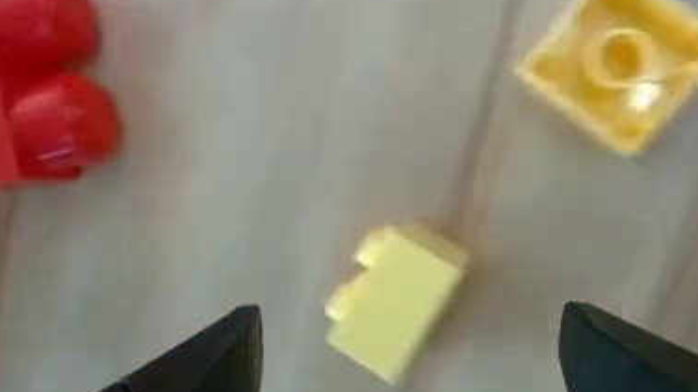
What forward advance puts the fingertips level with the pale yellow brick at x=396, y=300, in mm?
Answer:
32 mm.
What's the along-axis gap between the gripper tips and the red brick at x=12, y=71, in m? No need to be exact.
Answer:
0.08 m.
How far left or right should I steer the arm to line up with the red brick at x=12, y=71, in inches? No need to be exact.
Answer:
Left: 4 in.
